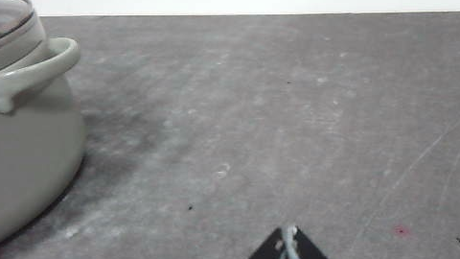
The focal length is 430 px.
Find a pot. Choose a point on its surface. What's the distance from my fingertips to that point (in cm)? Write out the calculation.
Where the fingertips would meet: at (287, 238), depth ≈ 13.4 cm
Pot: at (16, 127), depth ≈ 28.4 cm
Ahead = object depth - fingertip depth = 28.4 - 13.4 = 15.0 cm
Right of the fingertips ≈ -17.7 cm
Down from the fingertips ≈ -4.4 cm
Straight-line distance = √(ahead² + right² + down²) = √(15.0² + (-17.7)² + (-4.4)²) = 23.6 cm
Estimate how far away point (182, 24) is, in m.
0.75
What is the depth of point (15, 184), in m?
0.29
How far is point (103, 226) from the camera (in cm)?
32.2
